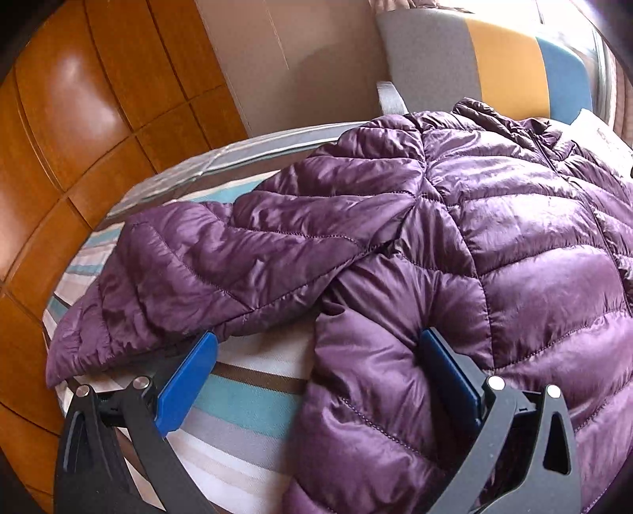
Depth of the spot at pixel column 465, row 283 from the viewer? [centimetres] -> 9.7
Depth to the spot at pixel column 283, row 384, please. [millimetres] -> 109
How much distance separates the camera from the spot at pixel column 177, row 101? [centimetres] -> 82.7
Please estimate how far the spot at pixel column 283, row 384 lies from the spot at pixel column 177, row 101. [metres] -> 1.280
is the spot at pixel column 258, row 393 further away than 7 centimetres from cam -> yes
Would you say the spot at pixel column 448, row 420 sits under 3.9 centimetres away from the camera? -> no
